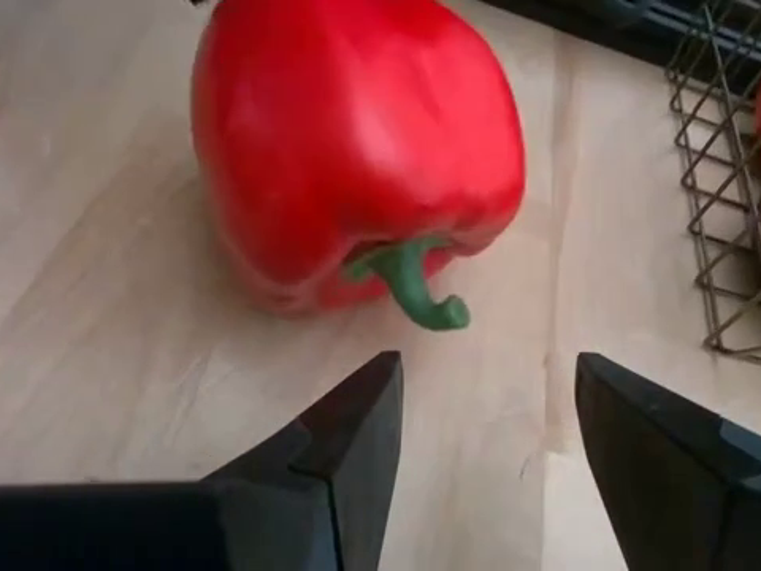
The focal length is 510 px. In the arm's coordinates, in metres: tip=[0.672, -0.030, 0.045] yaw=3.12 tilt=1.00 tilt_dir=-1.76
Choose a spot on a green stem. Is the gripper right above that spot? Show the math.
Green stem: at (406, 286)
Spot straight below the gripper: (446, 432)
Gap right in the picture ~ -0.019 m
Gap up in the picture ~ 0.018 m
Picture right, in the arm's axes = (cos(yaw), sin(yaw)) = (cos(3.12), sin(3.12)) = (-1.000, 0.022)
Picture up, in the arm's axes = (-sin(yaw), cos(yaw)) = (-0.022, -1.000)
Move = gap right * picture right + gap up * picture up = -0.019 * (-1.000, 0.022) + 0.018 * (-0.022, -1.000) = (0.019, -0.018) m
New position = tip + move = (0.672, -0.030) + (0.019, -0.018) = (0.691, -0.048) m
Distance to move = sqrt(0.019**2 + (-0.018)**2) = 0.026 m
Lined up (within 0.02 m)? 0.026 >= 0.02, so no
